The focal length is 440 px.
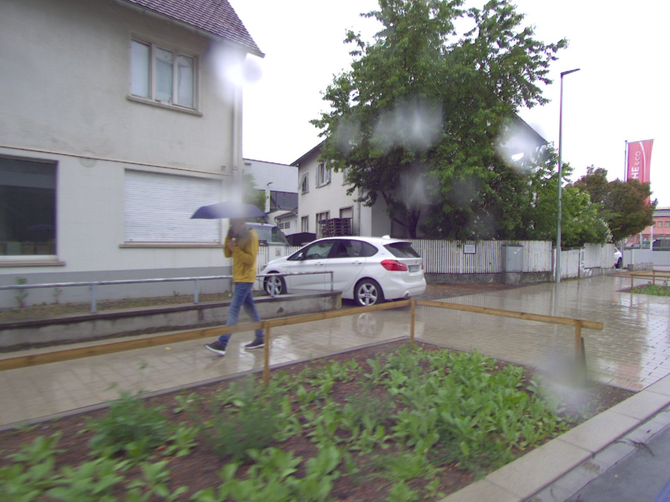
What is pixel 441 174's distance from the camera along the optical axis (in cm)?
1414

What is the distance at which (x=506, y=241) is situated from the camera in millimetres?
16279

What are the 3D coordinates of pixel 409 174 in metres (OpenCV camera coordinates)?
(3.07, -2.99, 17.78)

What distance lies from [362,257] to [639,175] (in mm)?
20401

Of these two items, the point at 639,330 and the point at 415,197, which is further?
the point at 415,197

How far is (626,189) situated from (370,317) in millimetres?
20884

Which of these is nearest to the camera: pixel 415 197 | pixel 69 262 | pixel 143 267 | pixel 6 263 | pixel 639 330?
pixel 639 330

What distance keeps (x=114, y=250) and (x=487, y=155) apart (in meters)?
11.3

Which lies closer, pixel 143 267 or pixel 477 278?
pixel 143 267

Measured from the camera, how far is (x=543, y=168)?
646 inches

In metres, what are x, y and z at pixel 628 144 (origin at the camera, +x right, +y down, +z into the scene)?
(19.08, -6.67, 28.04)

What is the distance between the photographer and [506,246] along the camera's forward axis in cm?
1603

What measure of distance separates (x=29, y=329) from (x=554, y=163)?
758 inches

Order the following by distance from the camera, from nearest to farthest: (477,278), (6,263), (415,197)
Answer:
(6,263), (477,278), (415,197)

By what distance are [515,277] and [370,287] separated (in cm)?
886

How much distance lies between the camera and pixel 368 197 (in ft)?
57.3

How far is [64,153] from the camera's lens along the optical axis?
30.1 feet

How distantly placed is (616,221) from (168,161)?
2453 cm

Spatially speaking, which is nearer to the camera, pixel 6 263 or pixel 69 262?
pixel 6 263

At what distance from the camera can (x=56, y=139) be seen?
9.08 m

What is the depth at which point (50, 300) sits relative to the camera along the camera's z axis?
9068 mm

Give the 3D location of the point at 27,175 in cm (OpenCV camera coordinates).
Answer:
(-618, -147, 894)

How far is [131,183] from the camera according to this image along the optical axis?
10.2 meters
